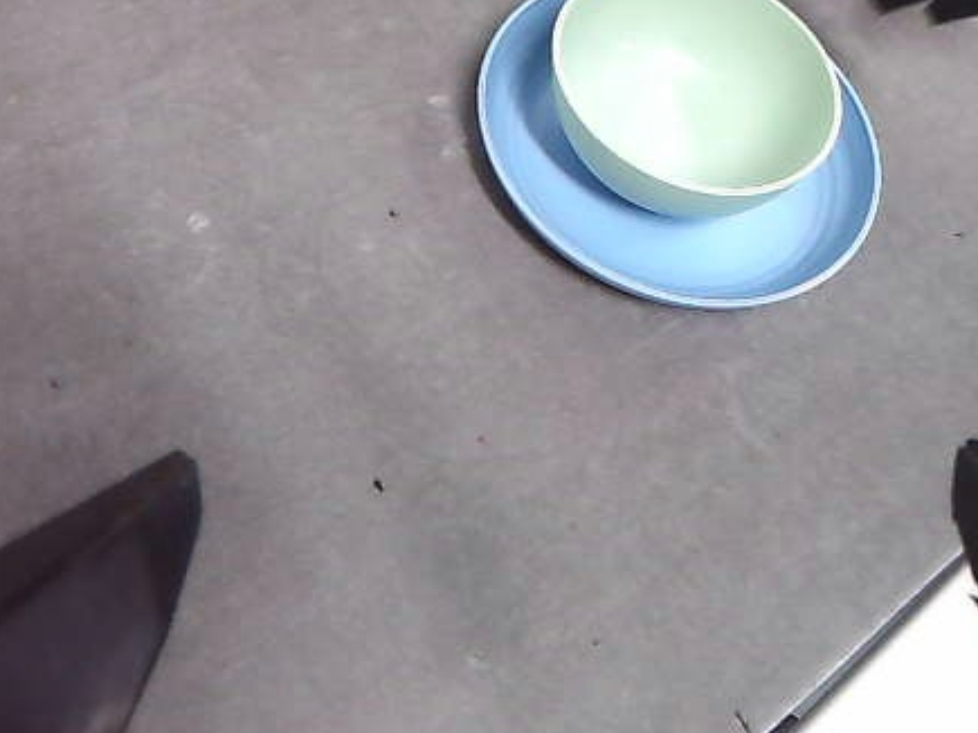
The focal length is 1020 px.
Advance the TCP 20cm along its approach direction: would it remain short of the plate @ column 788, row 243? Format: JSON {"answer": true}
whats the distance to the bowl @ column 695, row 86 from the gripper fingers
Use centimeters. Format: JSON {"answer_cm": 41.8}
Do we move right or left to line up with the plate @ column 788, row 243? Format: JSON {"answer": "right"}
